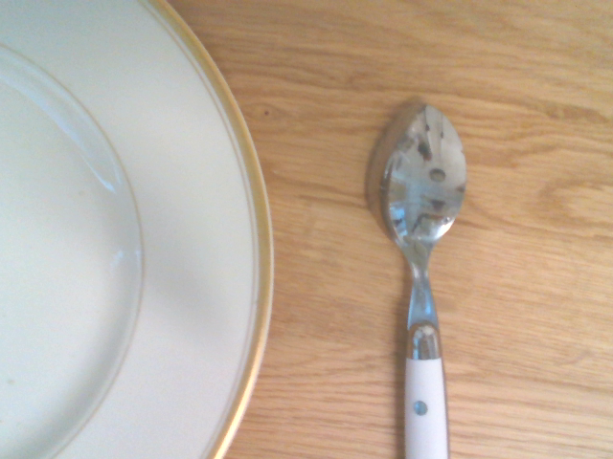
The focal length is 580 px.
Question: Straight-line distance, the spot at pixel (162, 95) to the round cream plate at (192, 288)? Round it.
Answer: The real-world distance between the spot at pixel (162, 95) and the round cream plate at (192, 288) is approximately 6 cm.

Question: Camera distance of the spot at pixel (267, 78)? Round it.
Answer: In camera coordinates, the spot at pixel (267, 78) has a depth of 21 cm.

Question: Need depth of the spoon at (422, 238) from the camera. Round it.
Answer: The range from the camera to the spoon at (422, 238) is 20 cm.

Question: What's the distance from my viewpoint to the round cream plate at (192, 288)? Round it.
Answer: The distance between the lens and the round cream plate at (192, 288) is 19 cm.

